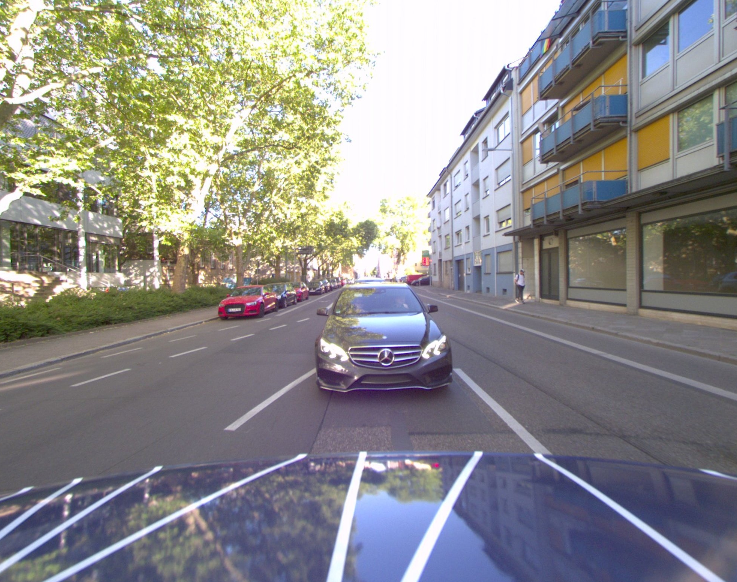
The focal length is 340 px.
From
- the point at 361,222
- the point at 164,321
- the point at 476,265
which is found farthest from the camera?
the point at 361,222

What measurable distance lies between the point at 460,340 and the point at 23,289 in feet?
63.6

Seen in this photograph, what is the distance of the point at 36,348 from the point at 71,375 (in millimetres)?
3506

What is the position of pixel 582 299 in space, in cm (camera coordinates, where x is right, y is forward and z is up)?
(879, 1414, -35)

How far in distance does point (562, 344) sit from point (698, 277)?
11722mm

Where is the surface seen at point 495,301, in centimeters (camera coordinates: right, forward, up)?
(741, 2002, -60)

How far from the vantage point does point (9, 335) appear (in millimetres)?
8236

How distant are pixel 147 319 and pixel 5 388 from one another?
7.71 metres

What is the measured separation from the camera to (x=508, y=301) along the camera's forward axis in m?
19.6

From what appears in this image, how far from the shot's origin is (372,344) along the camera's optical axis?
4333 millimetres

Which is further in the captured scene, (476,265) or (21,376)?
(476,265)

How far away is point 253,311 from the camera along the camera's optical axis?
14.0m

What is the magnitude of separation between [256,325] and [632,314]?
13016 millimetres

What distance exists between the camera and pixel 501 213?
72.8 feet

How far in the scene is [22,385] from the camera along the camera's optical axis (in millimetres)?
6102

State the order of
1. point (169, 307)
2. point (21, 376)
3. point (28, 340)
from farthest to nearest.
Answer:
point (169, 307) > point (28, 340) > point (21, 376)

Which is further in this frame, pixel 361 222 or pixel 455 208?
pixel 361 222

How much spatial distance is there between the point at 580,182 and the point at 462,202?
17511 mm

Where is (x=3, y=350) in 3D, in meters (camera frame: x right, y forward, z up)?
(-8.62, 8.00, -1.40)

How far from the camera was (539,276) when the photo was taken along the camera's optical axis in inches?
683

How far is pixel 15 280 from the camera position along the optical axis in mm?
16044

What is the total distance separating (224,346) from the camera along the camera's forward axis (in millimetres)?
8930

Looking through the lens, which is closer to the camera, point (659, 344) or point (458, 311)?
point (659, 344)
